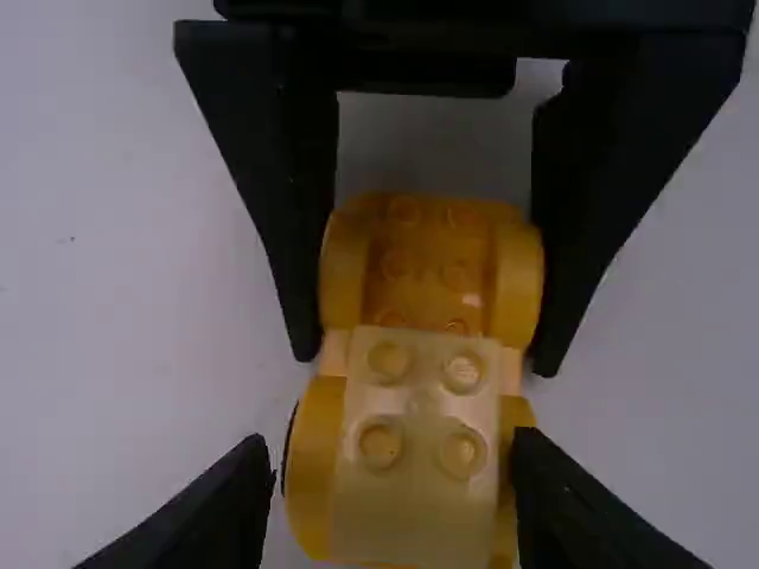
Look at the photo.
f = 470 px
Measured at the fingertips, my distance to the cream two-by-two block near 415,475 is 0.3 inches.
